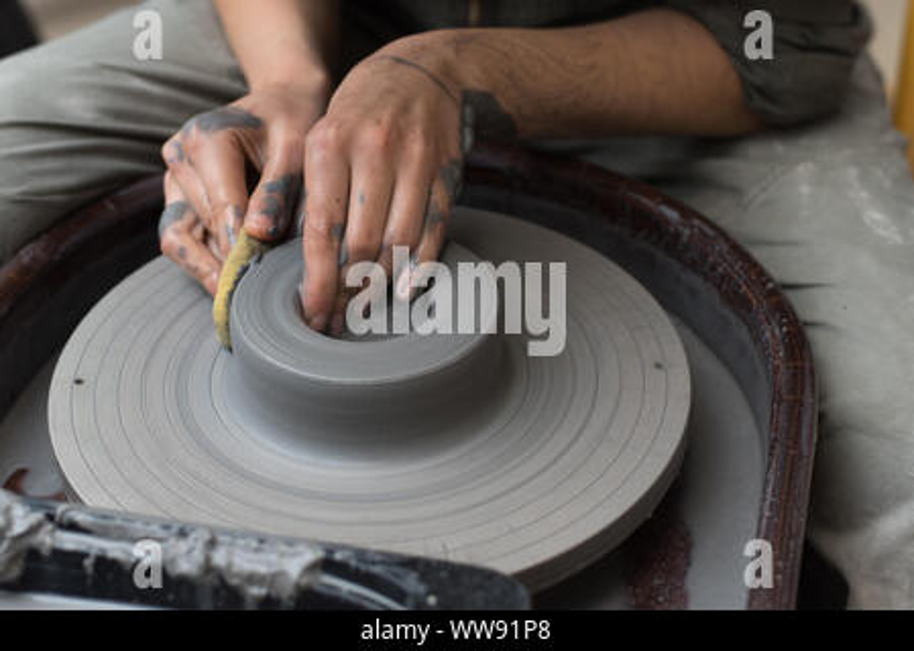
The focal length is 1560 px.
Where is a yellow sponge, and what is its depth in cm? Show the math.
Location: (233, 281)
Edges: (216, 334), (247, 234)
Span in pixels = sqrt((247 - 216)^2 + (334 - 234)^2) = 105 px
Physical span ≈ 5.5 cm
Distance = focal length * physical span / span in pixels = 1560 * 5.5 / 105 = 81.7 cm
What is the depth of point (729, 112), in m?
0.989
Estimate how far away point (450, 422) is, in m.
0.788
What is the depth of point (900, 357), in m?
0.856
